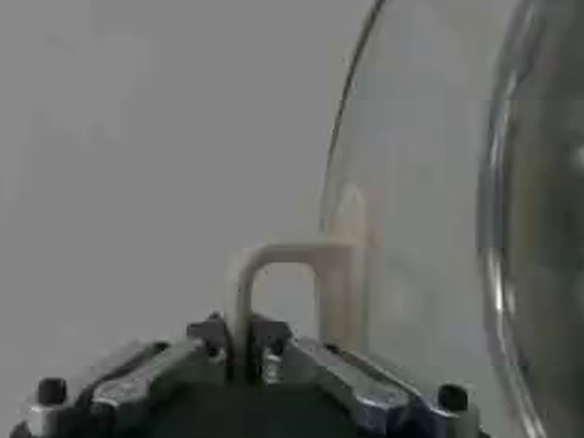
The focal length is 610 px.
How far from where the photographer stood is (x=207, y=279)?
0.534 meters

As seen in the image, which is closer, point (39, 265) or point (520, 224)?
point (520, 224)

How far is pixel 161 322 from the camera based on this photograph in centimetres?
51.7

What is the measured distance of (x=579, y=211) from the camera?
0.361m

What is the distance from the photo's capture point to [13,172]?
0.516 m

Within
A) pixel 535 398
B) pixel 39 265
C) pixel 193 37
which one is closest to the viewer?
pixel 535 398

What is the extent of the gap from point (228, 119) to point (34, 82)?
18.8cm

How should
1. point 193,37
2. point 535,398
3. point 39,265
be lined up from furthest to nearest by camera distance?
point 193,37, point 39,265, point 535,398

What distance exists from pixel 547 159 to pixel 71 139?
388 mm

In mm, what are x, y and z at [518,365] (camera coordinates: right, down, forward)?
(119, 77, 351)

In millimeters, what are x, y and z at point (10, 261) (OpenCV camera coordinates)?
(-240, 37, 496)

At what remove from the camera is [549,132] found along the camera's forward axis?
0.362 metres

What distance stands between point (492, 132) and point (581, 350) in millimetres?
127

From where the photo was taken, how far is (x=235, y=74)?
58.8 centimetres

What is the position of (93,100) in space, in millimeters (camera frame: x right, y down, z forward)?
(-187, -111, 550)

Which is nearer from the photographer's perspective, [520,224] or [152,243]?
[520,224]

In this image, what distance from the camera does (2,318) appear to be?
48.4cm

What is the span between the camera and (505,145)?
0.368 m

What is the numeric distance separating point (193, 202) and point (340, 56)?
0.214 m

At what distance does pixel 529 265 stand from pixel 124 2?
1.452ft

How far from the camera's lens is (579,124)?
359 millimetres

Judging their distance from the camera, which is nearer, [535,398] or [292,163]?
[535,398]

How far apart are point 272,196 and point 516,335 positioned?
265 mm
